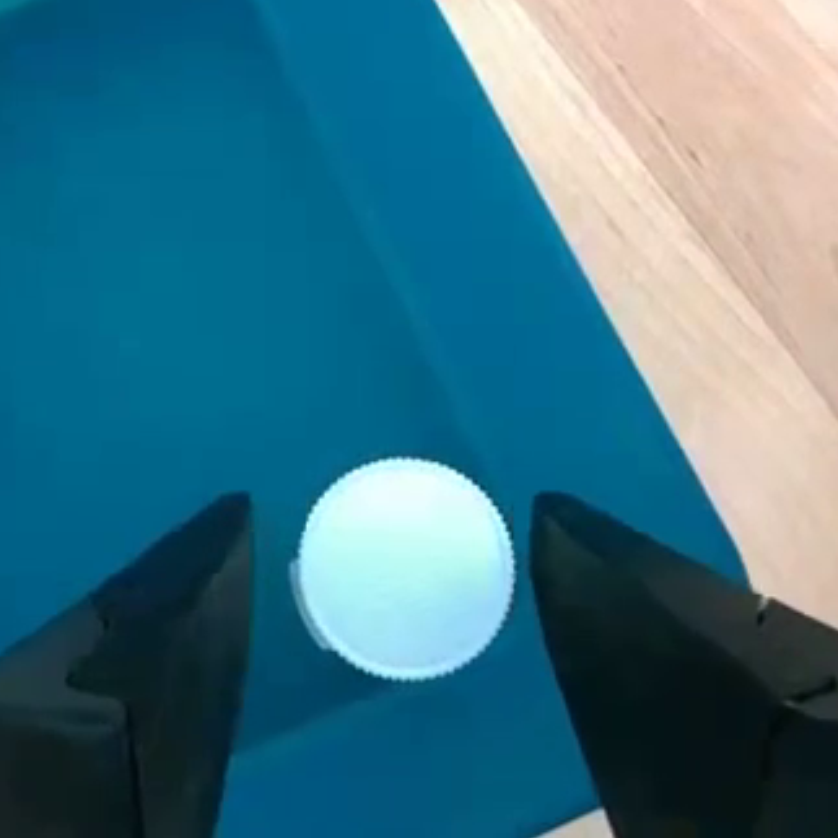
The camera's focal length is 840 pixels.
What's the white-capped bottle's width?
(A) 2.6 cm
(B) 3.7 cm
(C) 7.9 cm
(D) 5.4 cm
A
